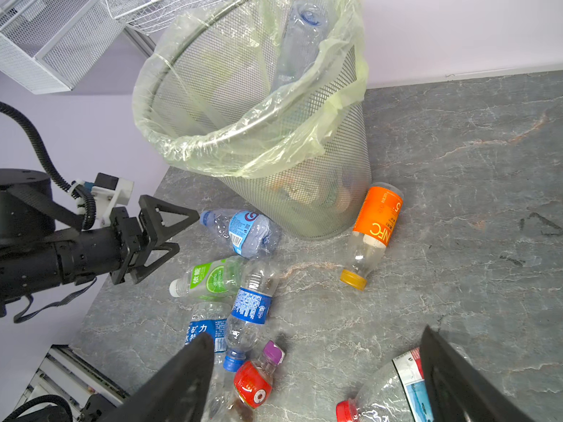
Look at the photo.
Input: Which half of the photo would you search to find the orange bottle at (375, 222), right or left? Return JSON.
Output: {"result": "right"}
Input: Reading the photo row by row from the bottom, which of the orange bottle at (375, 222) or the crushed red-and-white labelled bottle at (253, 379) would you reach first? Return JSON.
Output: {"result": "the crushed red-and-white labelled bottle"}
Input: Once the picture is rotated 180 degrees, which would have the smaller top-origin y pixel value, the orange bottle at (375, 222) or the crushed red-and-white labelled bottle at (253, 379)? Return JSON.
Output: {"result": "the crushed red-and-white labelled bottle"}
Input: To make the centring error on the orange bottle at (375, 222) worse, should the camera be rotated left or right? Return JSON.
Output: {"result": "left"}
